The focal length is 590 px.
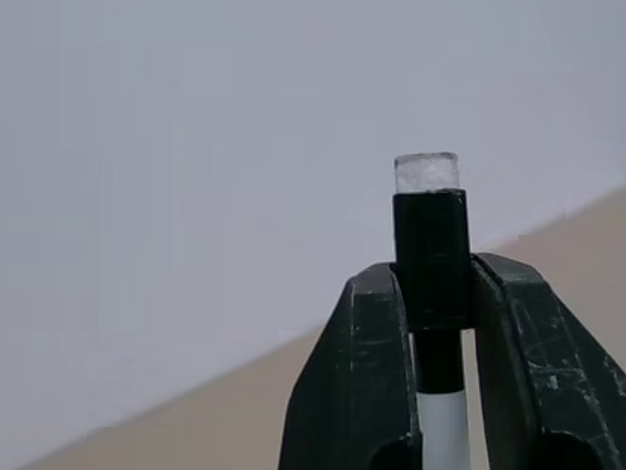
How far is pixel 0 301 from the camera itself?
532 mm

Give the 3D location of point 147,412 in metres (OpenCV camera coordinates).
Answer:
(-0.149, 0.162, 0.560)

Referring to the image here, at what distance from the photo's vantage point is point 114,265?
1.853ft

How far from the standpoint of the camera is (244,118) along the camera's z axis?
0.587m

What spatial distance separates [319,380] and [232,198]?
537 mm

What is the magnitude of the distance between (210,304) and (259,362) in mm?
77

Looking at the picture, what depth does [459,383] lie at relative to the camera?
0.102 m

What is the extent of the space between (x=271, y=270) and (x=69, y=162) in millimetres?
218

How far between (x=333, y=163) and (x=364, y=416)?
1.912 feet

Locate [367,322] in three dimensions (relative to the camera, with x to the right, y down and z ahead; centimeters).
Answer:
(0.7, 1.1, 7.7)

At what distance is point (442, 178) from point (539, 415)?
0.046 meters

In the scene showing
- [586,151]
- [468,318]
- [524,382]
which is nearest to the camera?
[524,382]

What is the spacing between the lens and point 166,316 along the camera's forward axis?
59.2cm

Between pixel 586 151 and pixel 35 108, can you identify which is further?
pixel 586 151

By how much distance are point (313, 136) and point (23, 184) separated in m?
0.272

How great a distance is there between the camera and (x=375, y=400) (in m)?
0.065

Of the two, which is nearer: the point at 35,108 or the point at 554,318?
the point at 554,318

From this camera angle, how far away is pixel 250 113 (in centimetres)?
58.8

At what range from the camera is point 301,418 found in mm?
67

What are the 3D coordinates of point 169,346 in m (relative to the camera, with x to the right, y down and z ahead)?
(-0.138, 0.109, 0.599)

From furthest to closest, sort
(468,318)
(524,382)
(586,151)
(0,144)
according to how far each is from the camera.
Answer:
(586,151) → (0,144) → (468,318) → (524,382)

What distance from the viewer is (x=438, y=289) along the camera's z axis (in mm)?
97

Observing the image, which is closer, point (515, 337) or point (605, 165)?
point (515, 337)
